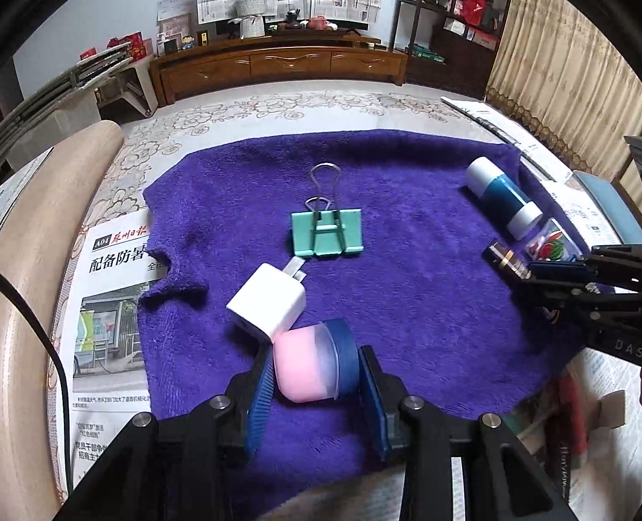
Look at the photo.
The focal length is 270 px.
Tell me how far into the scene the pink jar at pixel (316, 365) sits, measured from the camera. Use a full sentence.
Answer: The z-distance from the camera to the pink jar at pixel (316, 365) is 10.2cm.
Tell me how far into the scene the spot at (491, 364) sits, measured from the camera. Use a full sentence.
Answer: The z-distance from the camera to the spot at (491, 364) is 12.4cm.
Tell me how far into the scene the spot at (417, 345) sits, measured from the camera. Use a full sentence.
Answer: The z-distance from the camera to the spot at (417, 345) is 13.1cm.
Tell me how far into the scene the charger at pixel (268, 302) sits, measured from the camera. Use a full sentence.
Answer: The z-distance from the camera to the charger at pixel (268, 302) is 11.3cm.
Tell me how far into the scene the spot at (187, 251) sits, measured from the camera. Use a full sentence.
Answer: The z-distance from the camera to the spot at (187, 251) is 13.1cm.
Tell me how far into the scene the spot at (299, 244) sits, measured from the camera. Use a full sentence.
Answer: The z-distance from the camera to the spot at (299, 244) is 15.4cm.
